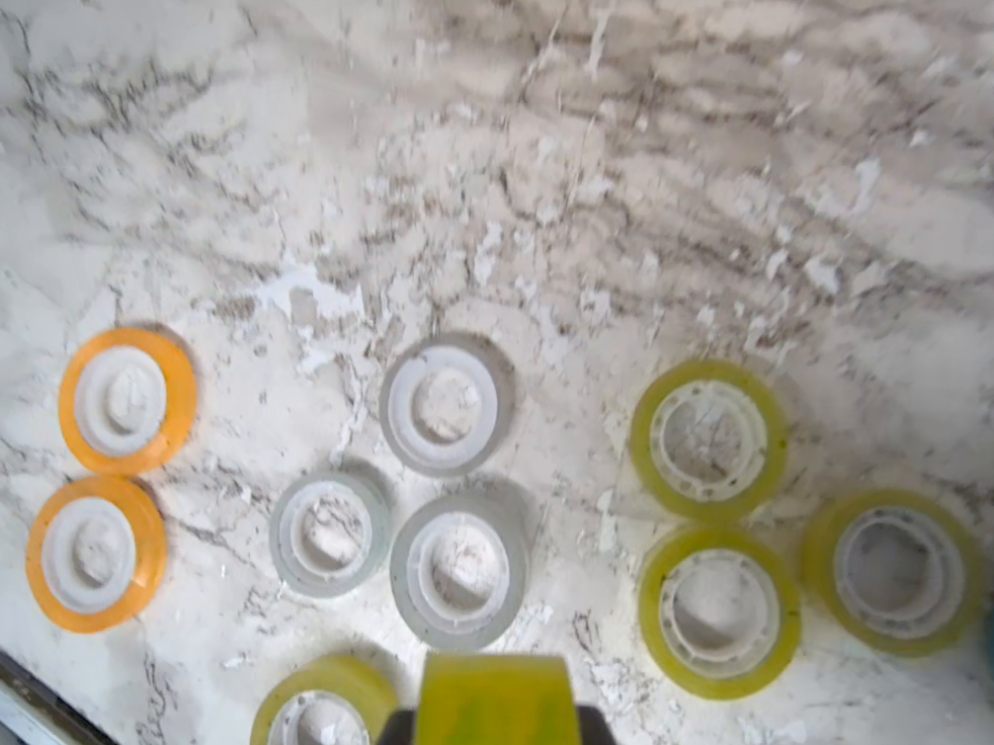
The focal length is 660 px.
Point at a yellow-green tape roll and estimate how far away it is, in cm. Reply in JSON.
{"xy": [889, 558], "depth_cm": 21.3}
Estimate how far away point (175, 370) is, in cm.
25.5
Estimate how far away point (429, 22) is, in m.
0.259
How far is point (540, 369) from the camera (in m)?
0.238
